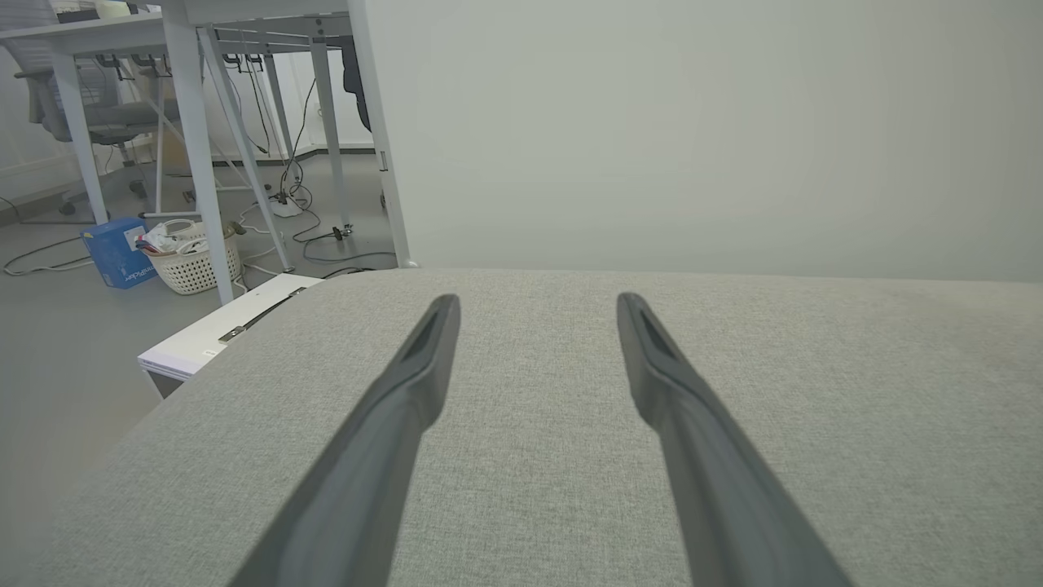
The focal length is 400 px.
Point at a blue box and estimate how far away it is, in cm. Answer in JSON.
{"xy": [113, 253], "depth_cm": 129.9}
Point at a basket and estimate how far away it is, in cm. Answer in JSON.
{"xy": [191, 257], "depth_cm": 121.6}
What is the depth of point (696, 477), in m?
0.061
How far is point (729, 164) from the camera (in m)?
0.605
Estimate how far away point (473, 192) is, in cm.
70.8
